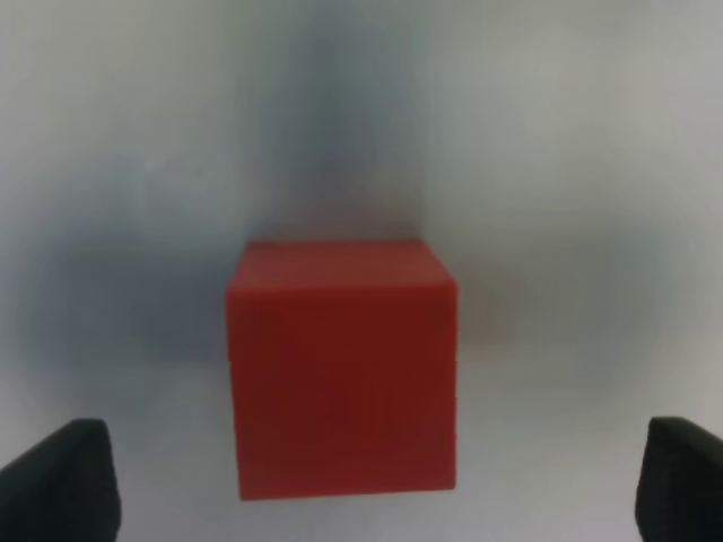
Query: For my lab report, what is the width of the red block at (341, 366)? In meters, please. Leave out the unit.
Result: 0.042
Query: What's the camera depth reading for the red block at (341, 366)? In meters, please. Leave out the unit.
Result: 0.128
